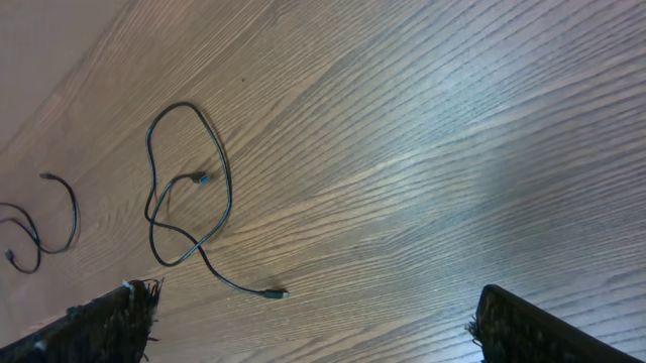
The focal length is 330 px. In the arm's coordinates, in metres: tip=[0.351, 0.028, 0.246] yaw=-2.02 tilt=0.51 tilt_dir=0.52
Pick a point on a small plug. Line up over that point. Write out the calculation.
Small plug: pixel (273, 293)
Spot straight below the gripper: (430, 182)
Error right in the image ~ -0.187 m
Error up in the image ~ -0.161 m
Image right, in the arm's axes = (cos(yaw), sin(yaw)) = (cos(-2.02), sin(-2.02)) = (-0.434, -0.901)
Image up, in the arm's axes = (-sin(yaw), cos(yaw)) = (0.901, -0.434)
Move = error right * image right + error up * image up = -0.187 * (-0.434, -0.901) + (-0.161) * (0.901, -0.434) = (-0.064, 0.238) m
Goal = tip + move = (0.351, 0.028) + (-0.064, 0.238) = (0.287, 0.266) m
Length of the move = sqrt((-0.064)**2 + 0.238**2) = 0.246 m
Already lined up (within 0.02 m)? 0.246 >= 0.02, so no
